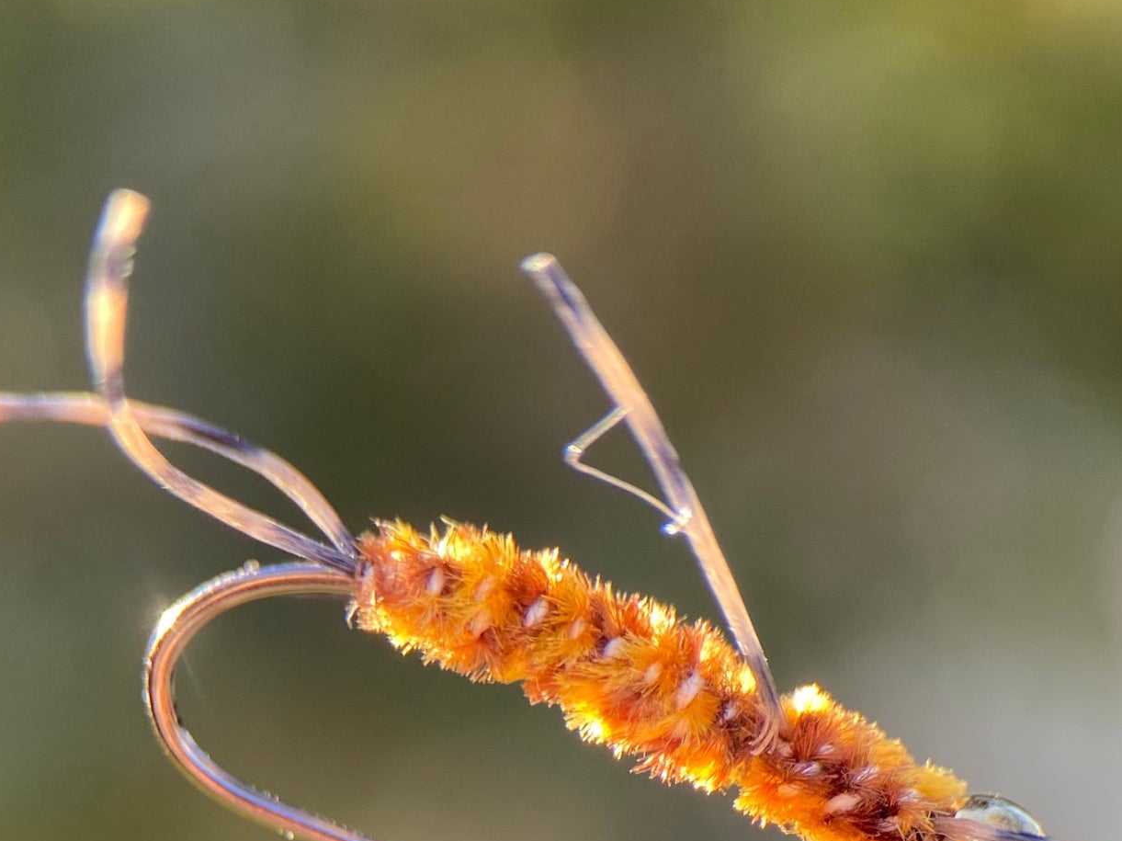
Operator: Any idea how far the chenille fibers near 658,694 is from point 684,667? (in millimeters) Leave out the unit.
Robot: 1
Operator: depth from camera for the chenille fibers
(in millimeters) Leave out the unit.
Robot: 46
Operator: Please tell me the depth of the hook bend as seen from the camera. (in millimeters) Leave out the unit.
Robot: 48
Operator: How much distance separates the camera from point 901,815? (in millimeters) Leave out the unit.
Robot: 46
Operator: How far away from the viewer does point 684,667 sit? (in millimeters) Leave out the unit.
Robot: 46
